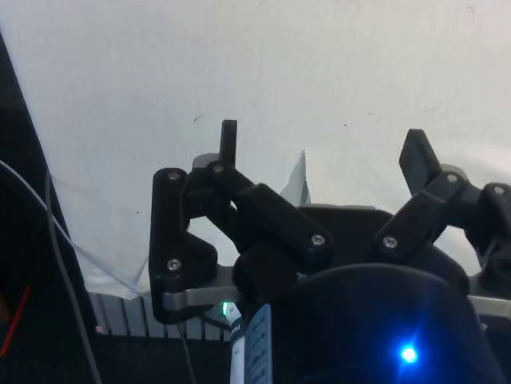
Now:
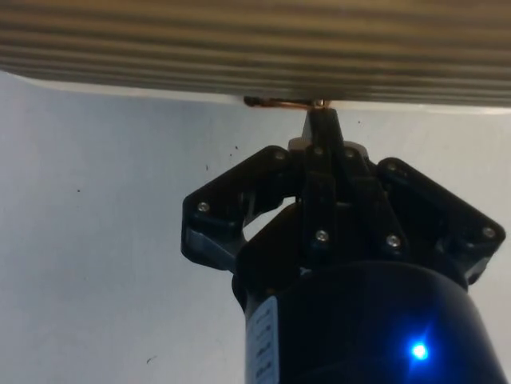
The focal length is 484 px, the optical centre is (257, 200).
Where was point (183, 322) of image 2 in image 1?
[224, 80]
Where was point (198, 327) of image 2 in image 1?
[237, 87]
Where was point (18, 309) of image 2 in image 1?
[87, 61]
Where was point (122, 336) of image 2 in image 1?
[173, 93]
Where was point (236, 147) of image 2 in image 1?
out of view
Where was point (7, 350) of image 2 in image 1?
[78, 102]
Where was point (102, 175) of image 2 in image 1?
out of view
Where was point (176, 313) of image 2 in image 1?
[219, 71]
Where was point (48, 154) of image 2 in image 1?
out of view
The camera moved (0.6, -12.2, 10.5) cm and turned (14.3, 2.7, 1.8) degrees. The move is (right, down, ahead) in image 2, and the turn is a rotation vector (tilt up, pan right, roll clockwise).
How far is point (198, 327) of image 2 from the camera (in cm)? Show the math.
In image 1: (237, 87)
Lens distortion: small
With the camera's turn undone = (237, 87) rotated by (-14.3, -2.7, -1.8) degrees = (213, 211)
Disparity in y = 211 - 327 = -116 px
Pixels from centre = 211 - 200 = 11 px
Depth = (focal length * move down - pixels from centre * move ahead) / disparity = (484 * (-12.2) - 11 * 10.5) / (-116) = (-5904.8 - 115.5) / (-116) = -6020.3 / (-116) = 51.9 cm
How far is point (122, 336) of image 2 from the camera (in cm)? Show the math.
In image 1: (173, 93)
Lens distortion: small
With the camera's turn undone = (173, 93) rotated by (-14.3, -2.7, -1.8) degrees = (150, 218)
Disparity in y = 218 - 336 = -118 px
Pixels from centre = 218 - 200 = 18 px
Depth = (focal length * move down - pixels from centre * move ahead) / disparity = (484 * (-12.2) - 18 * 10.5) / (-118) = (-5904.8 - 189) / (-118) = -6093.8 / (-118) = 51.6 cm
